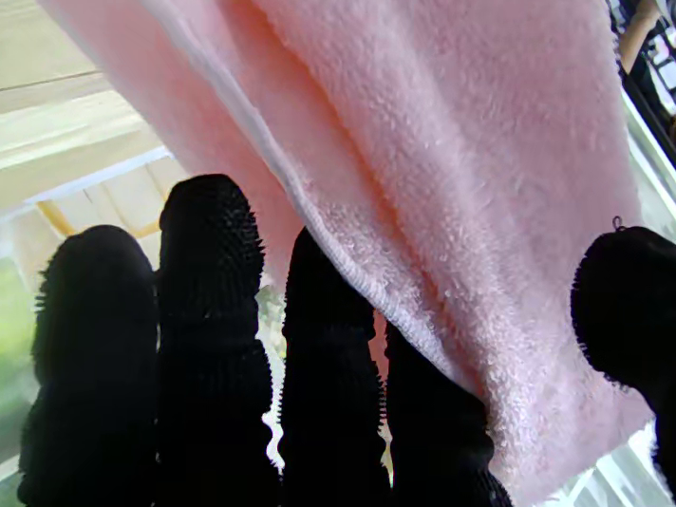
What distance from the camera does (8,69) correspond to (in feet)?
0.978

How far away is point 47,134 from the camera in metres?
0.372

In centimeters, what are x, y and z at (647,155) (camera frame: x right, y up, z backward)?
(52.9, 16.7, -87.9)

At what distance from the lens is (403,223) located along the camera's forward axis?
9.6cm

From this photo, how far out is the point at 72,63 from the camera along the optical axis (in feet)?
1.060

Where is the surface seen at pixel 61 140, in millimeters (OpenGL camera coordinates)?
(-204, 83, -391)

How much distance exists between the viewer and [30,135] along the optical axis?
361 millimetres

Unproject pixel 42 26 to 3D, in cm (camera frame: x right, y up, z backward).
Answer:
(-15.6, 12.0, -28.1)

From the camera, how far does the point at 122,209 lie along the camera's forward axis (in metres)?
0.581

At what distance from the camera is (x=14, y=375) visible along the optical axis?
0.496 metres

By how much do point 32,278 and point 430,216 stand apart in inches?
21.26

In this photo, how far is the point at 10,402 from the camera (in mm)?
489

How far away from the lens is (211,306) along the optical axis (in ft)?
0.297

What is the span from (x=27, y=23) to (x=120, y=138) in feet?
0.585
